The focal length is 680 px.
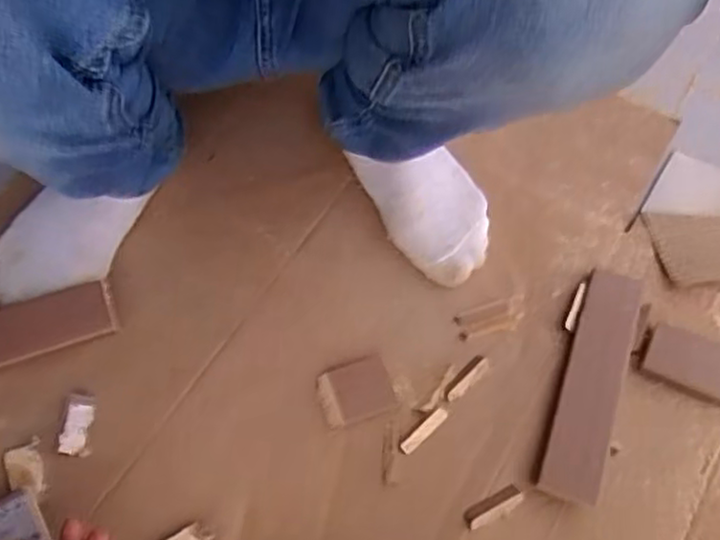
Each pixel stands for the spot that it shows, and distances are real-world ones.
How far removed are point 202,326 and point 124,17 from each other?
0.382m

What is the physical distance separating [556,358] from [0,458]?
474mm

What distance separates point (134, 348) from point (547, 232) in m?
0.398

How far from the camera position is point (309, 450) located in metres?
0.564

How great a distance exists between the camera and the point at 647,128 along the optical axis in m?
0.707

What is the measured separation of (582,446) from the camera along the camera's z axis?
553mm

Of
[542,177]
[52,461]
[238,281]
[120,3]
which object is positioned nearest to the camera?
[120,3]

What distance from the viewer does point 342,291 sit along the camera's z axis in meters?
0.627

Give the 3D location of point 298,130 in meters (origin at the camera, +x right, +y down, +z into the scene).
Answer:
(-0.064, -0.144, 0.705)

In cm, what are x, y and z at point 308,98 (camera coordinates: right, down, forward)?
(-5.4, -18.0, 71.5)

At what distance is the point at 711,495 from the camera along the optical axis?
54.6 cm

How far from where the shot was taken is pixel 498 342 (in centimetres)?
60.8

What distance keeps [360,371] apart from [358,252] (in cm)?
12.0

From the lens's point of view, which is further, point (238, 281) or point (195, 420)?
point (238, 281)

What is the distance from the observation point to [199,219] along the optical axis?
2.153 ft

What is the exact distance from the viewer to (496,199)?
678 millimetres

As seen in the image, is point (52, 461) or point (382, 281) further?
point (382, 281)

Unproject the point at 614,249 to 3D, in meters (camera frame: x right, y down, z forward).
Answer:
(0.243, -0.020, 0.653)

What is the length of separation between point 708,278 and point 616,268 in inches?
3.23

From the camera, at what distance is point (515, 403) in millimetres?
587

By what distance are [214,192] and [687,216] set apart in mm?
465

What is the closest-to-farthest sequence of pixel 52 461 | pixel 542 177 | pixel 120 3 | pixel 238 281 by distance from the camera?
pixel 120 3
pixel 52 461
pixel 238 281
pixel 542 177

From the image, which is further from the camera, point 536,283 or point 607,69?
point 536,283
